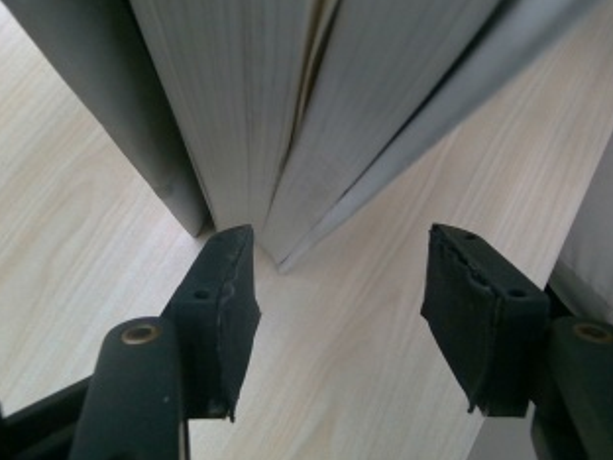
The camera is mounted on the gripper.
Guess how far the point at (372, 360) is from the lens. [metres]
0.226 m or so.
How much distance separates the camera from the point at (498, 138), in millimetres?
Maybe 261 mm.
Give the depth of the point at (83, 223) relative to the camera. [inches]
About 9.3 in from the camera.
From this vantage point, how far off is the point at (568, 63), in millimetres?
It's roughly 275 mm from the lens.
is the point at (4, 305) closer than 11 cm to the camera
no
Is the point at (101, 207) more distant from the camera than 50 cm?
no
